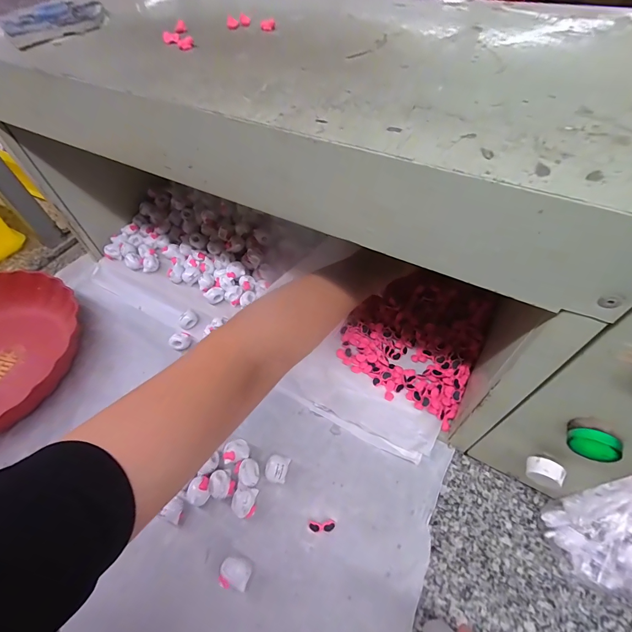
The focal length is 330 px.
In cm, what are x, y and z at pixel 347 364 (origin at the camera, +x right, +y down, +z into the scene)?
(3.6, 5.7, 39.3)

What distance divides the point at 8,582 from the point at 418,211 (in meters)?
0.245

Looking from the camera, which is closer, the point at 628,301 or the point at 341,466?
the point at 628,301

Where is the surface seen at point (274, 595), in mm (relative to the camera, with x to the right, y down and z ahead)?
(-35, 238, 284)

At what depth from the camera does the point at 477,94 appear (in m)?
0.185

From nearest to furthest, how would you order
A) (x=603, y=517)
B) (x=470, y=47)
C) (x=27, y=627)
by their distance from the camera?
(x=27, y=627), (x=470, y=47), (x=603, y=517)

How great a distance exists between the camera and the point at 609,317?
16.1 cm

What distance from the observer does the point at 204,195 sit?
530 mm

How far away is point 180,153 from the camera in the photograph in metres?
0.235

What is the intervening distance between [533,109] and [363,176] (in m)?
0.096

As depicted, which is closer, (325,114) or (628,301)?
(628,301)

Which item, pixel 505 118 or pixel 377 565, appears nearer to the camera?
pixel 505 118

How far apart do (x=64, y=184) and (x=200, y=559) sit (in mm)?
473

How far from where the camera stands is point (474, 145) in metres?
0.157

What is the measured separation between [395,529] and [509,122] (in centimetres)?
32.6

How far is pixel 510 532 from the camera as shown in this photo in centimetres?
30.7

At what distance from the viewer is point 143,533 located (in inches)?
12.40

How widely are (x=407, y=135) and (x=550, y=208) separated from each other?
74 mm

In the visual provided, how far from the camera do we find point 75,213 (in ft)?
1.527

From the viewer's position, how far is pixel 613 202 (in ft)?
0.427

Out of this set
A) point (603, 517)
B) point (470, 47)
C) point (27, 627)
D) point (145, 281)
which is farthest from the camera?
point (145, 281)

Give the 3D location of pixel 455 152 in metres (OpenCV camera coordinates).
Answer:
(0.064, -0.076, 0.155)
